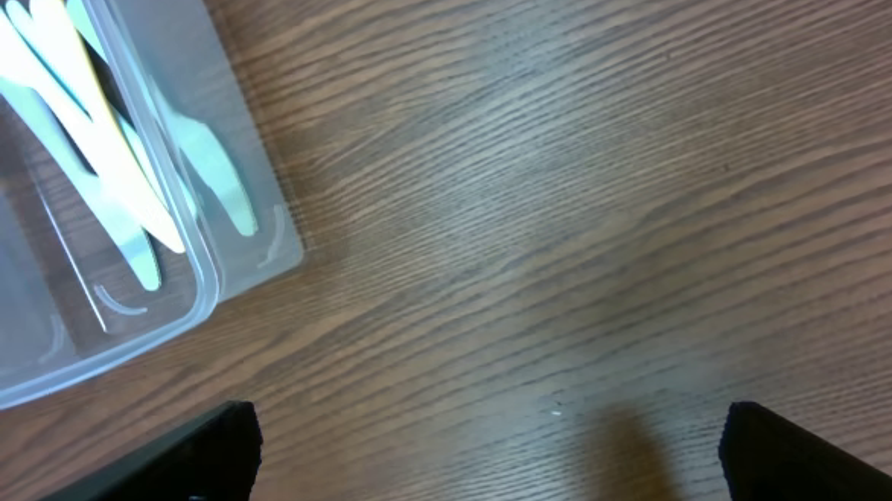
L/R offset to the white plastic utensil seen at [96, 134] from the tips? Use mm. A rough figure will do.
left by 235 millimetres
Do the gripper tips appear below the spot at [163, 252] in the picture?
yes
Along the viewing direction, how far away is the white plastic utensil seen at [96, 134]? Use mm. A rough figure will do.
296 millimetres
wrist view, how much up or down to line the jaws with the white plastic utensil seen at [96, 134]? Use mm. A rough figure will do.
up by 11 millimetres
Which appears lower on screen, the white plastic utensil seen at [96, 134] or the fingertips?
the fingertips
